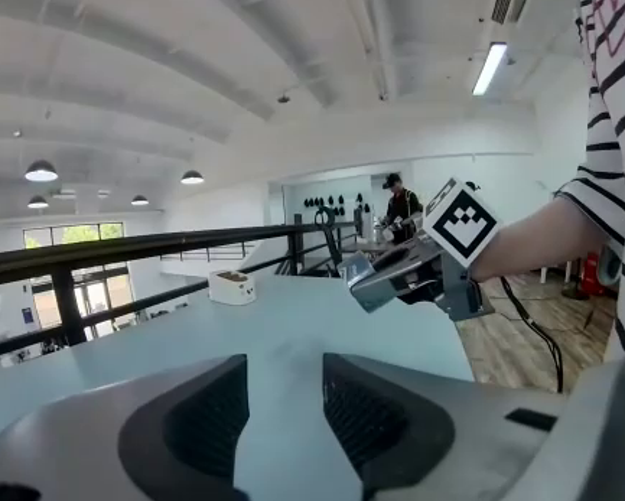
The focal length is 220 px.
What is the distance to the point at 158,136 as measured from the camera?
405.1 cm

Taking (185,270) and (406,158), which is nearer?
(406,158)

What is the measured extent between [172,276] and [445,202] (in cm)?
816.9

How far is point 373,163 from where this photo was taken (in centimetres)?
434.8

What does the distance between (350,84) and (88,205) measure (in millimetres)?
6918

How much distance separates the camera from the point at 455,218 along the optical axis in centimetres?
20.4

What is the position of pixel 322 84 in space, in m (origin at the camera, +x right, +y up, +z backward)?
(0.265, 3.186, -3.614)

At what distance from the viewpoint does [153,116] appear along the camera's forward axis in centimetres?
332.1

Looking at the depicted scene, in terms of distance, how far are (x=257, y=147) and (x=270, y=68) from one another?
214.8 centimetres

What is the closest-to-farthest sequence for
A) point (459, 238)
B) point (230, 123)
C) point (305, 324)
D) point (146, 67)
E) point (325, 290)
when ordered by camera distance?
1. point (459, 238)
2. point (305, 324)
3. point (325, 290)
4. point (146, 67)
5. point (230, 123)

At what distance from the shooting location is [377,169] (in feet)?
16.038

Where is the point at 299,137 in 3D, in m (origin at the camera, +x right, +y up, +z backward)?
(-0.258, 2.591, -4.677)

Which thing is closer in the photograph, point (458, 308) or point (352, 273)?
point (458, 308)

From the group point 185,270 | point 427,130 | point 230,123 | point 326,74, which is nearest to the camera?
point 326,74

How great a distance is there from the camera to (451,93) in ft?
11.391

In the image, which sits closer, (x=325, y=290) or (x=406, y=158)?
(x=325, y=290)

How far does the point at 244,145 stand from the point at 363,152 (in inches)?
116.58

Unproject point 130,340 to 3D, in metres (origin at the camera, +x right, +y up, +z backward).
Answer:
(-0.457, -0.233, -0.422)

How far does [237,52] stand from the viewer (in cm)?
256.4

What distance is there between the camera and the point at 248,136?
5017 mm

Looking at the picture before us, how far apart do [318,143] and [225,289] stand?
4.640 m

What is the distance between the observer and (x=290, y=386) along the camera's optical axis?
12.45 inches

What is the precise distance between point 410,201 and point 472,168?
2.448 m
